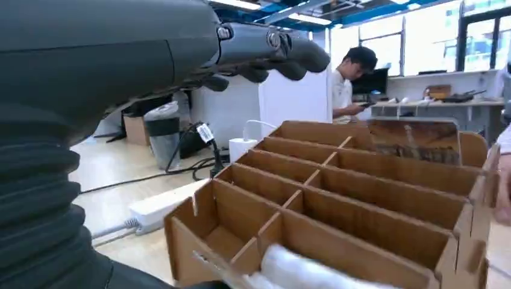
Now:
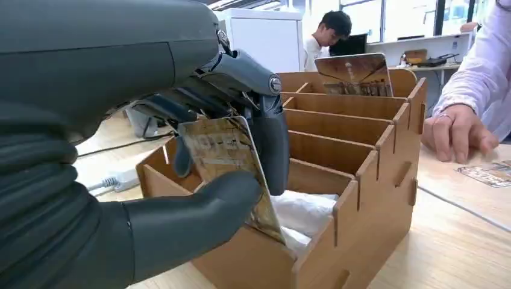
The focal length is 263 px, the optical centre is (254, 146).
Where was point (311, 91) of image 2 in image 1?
[354, 145]
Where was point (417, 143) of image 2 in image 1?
[489, 218]
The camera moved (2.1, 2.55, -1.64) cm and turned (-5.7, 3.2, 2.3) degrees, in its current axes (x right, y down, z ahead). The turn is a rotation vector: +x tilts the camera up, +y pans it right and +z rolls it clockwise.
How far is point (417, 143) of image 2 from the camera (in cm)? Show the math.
In image 1: (489, 218)
Lens distortion: small
With the camera's turn undone = (489, 218) rotated by (5.7, -3.2, -2.3) degrees = (462, 179)
Disparity in x = 462 - 417 = 45 px
Pixels from centre = 462 - 254 = 208 px
Depth = (focal length · move right - pixels from centre · move ahead) / disparity = (263 · 2.1 - 208 · (-1.64)) / 45 = (552.3 - (-341.12)) / 45 = 893.42 / 45 = 19.9 cm
